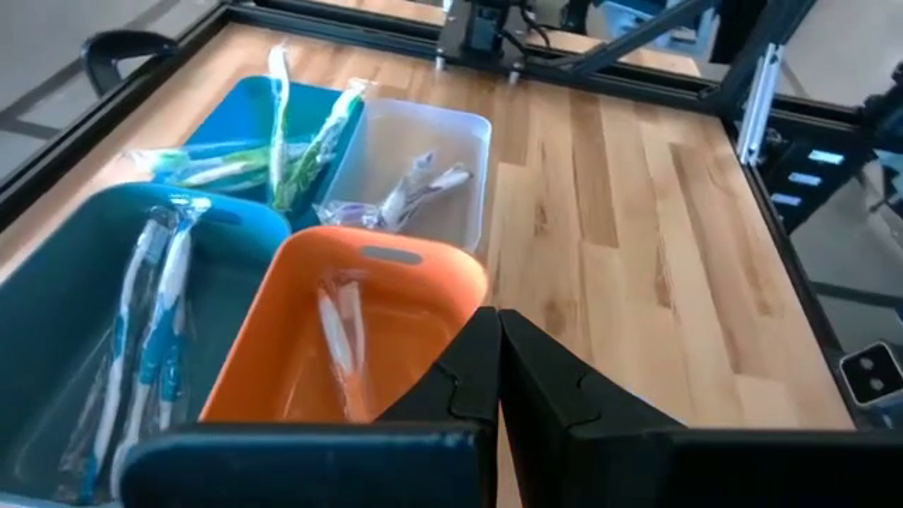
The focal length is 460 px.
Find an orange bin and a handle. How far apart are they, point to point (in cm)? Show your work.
Orange bin: pixel (421, 280), depth ~ 35.1 cm
Handle: pixel (114, 47), depth ~ 51.5 cm
Offset across the image ~ 44.3 cm
Depth offset = 51.5 - 35.1 = 16.4 cm
Distance = sqrt(offset across the image**2 + depth offset**2) = sqrt(44.3**2 + 16.4**2) = 47.2 cm
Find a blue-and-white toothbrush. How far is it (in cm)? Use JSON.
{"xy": [158, 227], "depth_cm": 33.6}
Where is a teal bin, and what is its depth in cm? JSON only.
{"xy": [61, 289], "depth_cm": 29.6}
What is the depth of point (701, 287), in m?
0.445
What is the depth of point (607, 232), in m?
0.477
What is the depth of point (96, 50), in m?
0.507
